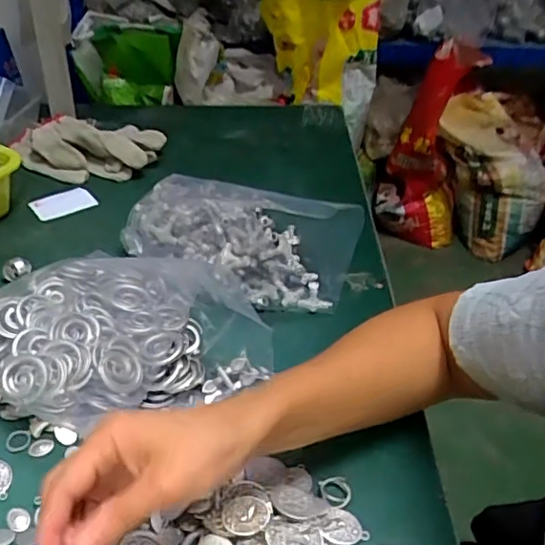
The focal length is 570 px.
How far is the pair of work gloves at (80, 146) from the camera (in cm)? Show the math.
Edges: (15, 142), (152, 162)
Physical span: about 19.5 cm
Span in pixels = sqrt((152 - 15)^2 + (162 - 142)^2) = 138 px
Distance = focal length * physical span / span in pixels = 570 * 19.5 / 138 = 80.5 cm
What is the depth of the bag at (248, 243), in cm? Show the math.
Edges: (125, 223), (351, 262)
Physical span: about 24.2 cm
Span in pixels = sqrt((351 - 125)^2 + (262 - 223)^2) = 229 px
Distance = focal length * physical span / span in pixels = 570 * 24.2 / 229 = 60.2 cm
